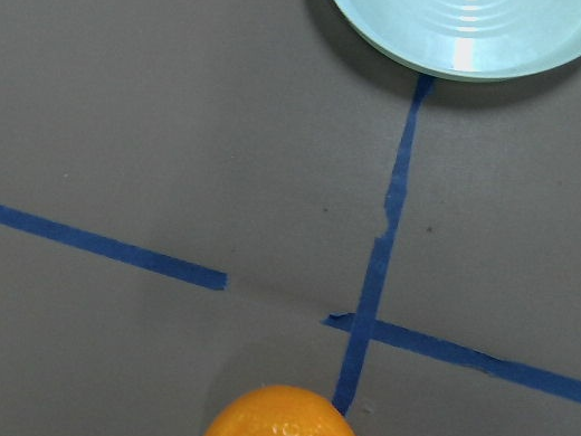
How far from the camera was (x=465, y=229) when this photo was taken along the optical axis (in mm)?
268

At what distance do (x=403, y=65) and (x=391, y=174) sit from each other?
6.3 cm

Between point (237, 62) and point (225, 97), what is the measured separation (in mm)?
23

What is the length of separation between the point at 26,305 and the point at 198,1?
0.196 meters

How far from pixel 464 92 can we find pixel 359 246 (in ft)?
0.347

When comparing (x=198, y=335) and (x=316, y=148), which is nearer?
(x=198, y=335)

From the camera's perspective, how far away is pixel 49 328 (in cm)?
26.4

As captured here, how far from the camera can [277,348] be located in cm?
25.7

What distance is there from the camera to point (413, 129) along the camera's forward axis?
0.924 feet

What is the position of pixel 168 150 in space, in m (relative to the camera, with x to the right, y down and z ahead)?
(-0.068, -0.037, 0.284)

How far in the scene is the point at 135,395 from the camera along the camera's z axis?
255 millimetres

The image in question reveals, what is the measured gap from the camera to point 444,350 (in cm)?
25.5

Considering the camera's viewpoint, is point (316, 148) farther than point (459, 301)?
Yes

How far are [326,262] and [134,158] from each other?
12.0 centimetres

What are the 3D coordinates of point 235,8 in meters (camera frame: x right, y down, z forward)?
(-0.033, -0.125, 0.303)

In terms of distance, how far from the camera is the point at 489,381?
0.822 ft

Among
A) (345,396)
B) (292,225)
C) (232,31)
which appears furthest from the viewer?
(232,31)

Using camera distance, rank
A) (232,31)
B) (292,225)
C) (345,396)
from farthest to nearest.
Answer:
1. (232,31)
2. (292,225)
3. (345,396)

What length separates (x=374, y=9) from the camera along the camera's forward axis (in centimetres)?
29.4

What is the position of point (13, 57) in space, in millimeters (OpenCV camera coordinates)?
(-163, -95, 301)

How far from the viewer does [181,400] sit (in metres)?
0.253

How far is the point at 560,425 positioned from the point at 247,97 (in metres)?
0.227
